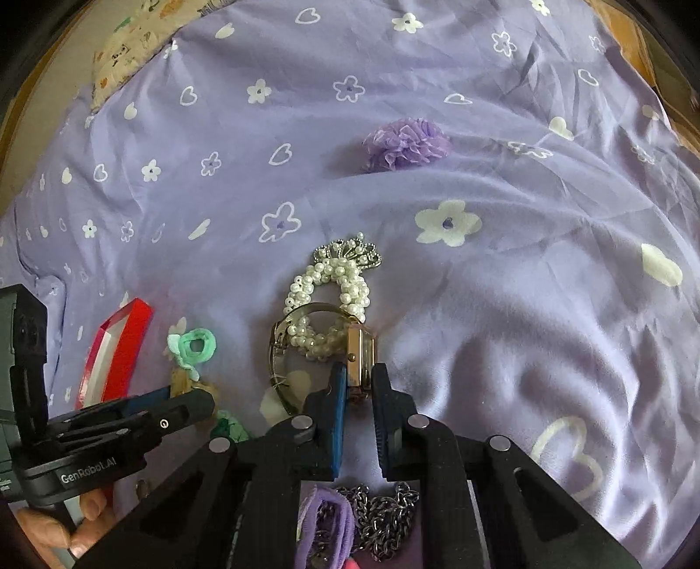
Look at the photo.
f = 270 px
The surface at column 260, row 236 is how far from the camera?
Roughly 22.9 centimetres
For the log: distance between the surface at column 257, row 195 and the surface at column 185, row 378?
Roughly 21.5 centimetres
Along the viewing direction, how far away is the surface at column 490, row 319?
Roughly 11.5 centimetres
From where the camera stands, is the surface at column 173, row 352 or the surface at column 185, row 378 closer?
The surface at column 185, row 378
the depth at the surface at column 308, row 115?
Roughly 31.7 centimetres
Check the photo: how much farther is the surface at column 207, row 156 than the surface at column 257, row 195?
Roughly 7.3 centimetres
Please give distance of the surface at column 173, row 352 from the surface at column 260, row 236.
Roughly 12.7 centimetres
